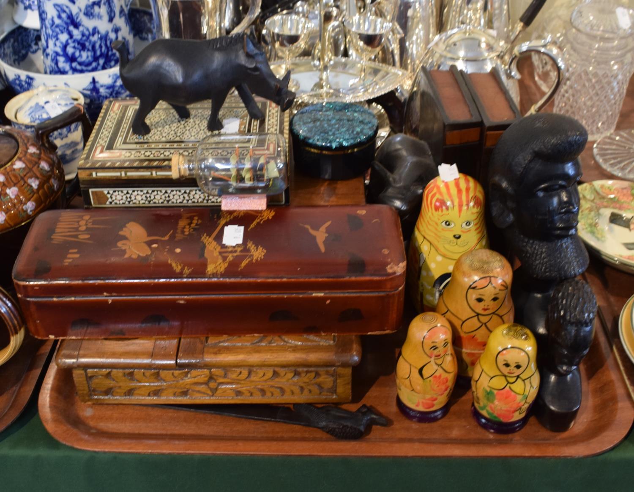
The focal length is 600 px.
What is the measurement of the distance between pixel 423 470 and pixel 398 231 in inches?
9.9

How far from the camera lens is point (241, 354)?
633 millimetres

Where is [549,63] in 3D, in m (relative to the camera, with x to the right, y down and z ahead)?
(0.42, -0.33, 1.10)

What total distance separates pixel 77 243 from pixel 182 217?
11 cm

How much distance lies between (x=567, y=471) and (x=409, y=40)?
771 mm

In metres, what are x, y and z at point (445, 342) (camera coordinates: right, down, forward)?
(0.12, 0.09, 0.57)

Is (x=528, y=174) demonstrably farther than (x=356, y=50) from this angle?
No

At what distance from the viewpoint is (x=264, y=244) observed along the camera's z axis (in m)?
0.63

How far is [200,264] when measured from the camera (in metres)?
0.61

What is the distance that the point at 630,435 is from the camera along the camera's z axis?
0.62 m

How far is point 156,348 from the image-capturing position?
635mm

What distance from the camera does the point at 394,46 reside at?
1.07 m

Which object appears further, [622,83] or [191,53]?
[622,83]

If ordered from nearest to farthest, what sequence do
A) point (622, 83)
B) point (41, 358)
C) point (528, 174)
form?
point (528, 174) < point (41, 358) < point (622, 83)

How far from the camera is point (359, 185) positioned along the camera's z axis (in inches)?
30.1

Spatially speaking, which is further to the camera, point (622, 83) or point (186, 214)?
point (622, 83)

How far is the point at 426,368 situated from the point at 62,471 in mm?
400

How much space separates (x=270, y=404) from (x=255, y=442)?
0.05m

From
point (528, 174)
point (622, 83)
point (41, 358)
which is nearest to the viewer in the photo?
point (528, 174)

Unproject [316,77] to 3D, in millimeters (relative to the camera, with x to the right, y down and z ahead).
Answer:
(0, -284, 1012)

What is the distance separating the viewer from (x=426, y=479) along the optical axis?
2.08 ft

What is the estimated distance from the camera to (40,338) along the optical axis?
0.66 metres

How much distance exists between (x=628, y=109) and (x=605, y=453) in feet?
2.41
